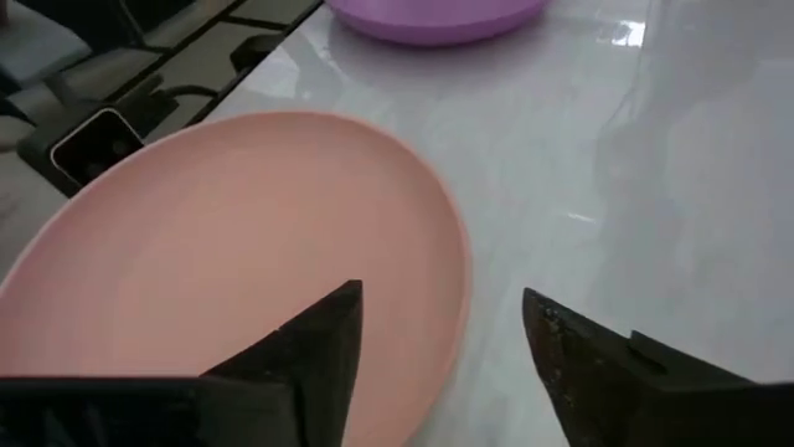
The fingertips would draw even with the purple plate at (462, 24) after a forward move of 21.2 cm.
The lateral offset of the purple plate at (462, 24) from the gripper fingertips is 3.3 cm right.
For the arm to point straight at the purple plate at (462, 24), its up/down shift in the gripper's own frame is 8.9 cm up.
